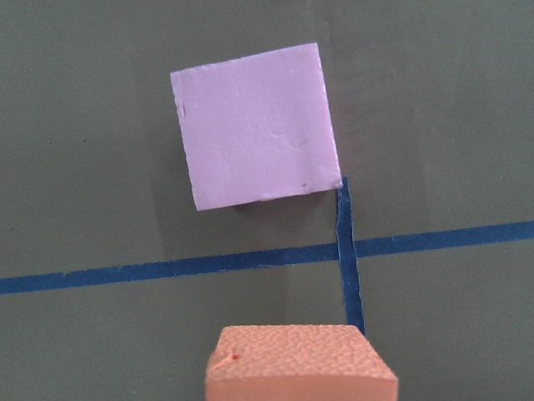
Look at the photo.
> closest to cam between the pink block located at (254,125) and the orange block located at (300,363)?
The orange block.
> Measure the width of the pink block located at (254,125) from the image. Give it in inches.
Roughly 2.4 in.
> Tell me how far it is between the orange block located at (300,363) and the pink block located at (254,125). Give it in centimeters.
Roughly 9.5 cm.
